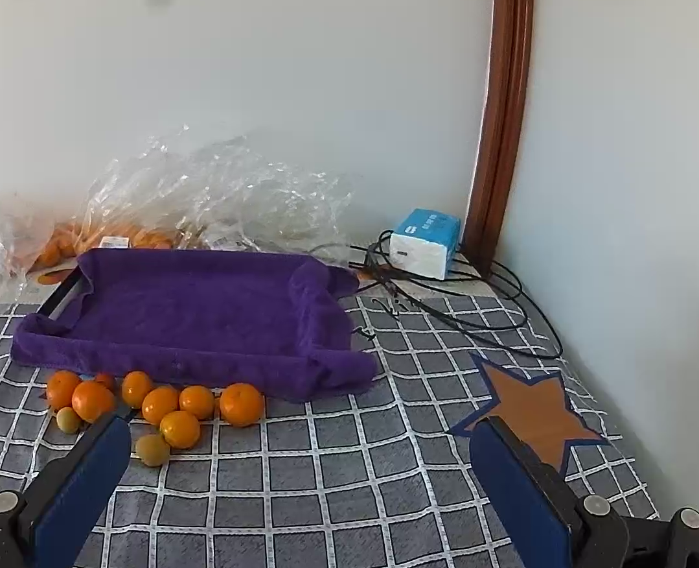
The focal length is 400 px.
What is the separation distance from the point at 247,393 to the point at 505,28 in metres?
0.678

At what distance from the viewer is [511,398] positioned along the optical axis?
38.6 centimetres

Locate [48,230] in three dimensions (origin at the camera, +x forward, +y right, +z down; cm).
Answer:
(49.1, -46.4, -9.1)

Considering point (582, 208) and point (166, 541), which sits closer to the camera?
point (166, 541)

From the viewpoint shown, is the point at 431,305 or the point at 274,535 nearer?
the point at 274,535

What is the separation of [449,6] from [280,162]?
16.09 inches

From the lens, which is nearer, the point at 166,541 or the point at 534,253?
the point at 166,541

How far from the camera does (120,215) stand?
548 millimetres

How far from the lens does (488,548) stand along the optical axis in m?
0.239

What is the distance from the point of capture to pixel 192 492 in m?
0.260

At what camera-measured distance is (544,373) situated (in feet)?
1.423

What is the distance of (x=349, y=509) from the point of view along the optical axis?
0.875 ft

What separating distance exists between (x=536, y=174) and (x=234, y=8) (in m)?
0.547

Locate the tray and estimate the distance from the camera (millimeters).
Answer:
[196, 315], 443 millimeters

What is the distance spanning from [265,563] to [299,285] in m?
0.319

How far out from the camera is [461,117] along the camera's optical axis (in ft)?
2.147

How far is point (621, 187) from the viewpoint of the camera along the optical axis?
419mm

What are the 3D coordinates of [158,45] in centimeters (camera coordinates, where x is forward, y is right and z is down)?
(49.2, -28.4, -38.1)
